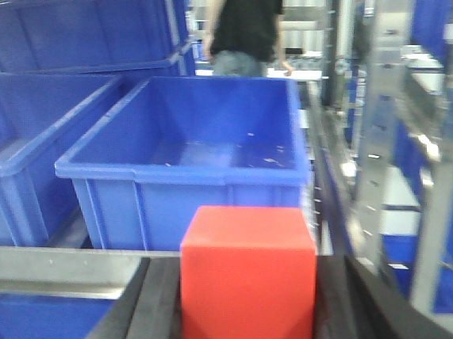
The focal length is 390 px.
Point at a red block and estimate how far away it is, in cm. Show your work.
Location: (248, 276)
Edge pixels: (181, 285), (315, 288)
Span in the image = √((315 - 181)² + (288 - 285)²) = 134 px
Physical span ≈ 3.4 cm
Distance from the camera = focal length · physical span / span in the image = 390 · 3.4 / 134 = 9.9 cm
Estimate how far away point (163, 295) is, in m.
0.094
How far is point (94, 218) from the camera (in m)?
0.610
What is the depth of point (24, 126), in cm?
98.2
